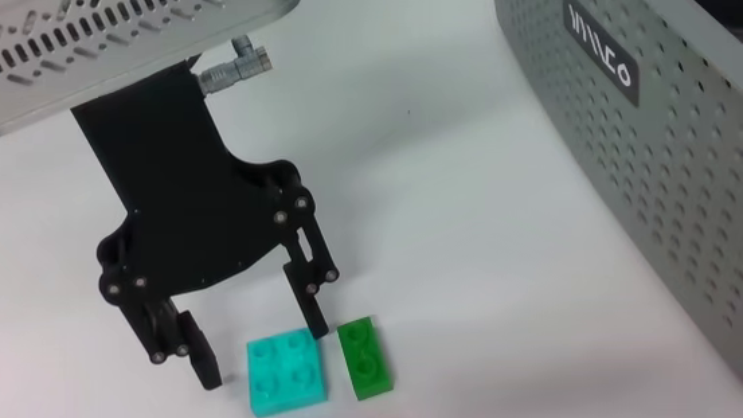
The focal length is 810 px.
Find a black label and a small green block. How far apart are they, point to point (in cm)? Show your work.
Black label: at (613, 59), depth ≈ 29.7 cm
Small green block: at (359, 340), depth ≈ 34.9 cm
Gap across the image ≈ 14.8 cm
Depth gap = 34.9 − 29.7 = 5.2 cm
Total distance = √(gap across the image² + depth gap²) = √(14.8² + 5.2²) = 15.7 cm
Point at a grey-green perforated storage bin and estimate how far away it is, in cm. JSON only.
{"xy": [640, 82], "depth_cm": 28.2}
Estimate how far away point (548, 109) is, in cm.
40.4
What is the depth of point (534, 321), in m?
0.346
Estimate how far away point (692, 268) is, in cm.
30.0
